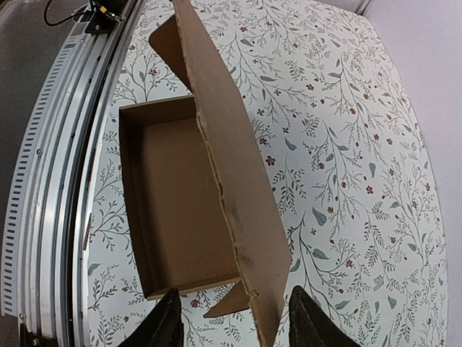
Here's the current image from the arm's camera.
Determine the left-right offset of the box at (x=204, y=220) from the fingertips.
left: 0.039 m
How far in front of the end effector tip, along its axis, is the box at (x=204, y=220)?
0.222 m
